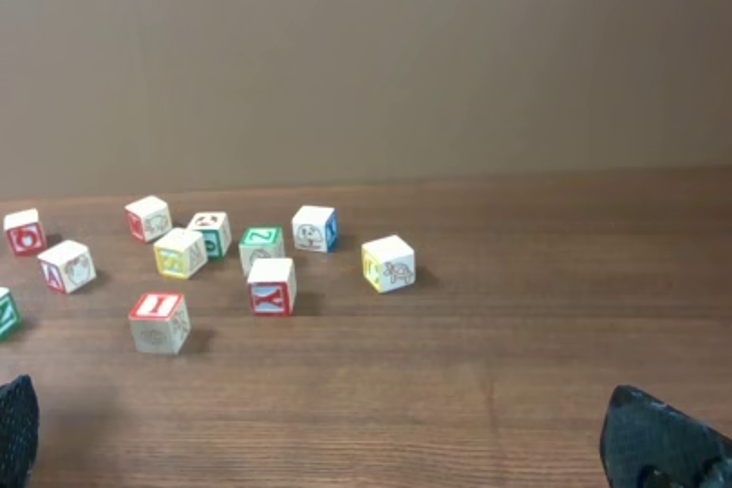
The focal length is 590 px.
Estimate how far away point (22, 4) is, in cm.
58.1
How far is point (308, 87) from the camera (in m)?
0.600
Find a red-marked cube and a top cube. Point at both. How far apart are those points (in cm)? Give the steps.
Red-marked cube: at (22, 221), depth ≈ 54.6 cm
Top cube: at (315, 219), depth ≈ 50.2 cm
Gap across the image ≈ 27.4 cm
Depth gap = 54.6 - 50.2 = 4.4 cm
Distance = √(gap across the image² + depth gap²) = √(27.4² + 4.4²) = 27.8 cm
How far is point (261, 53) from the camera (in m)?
0.588
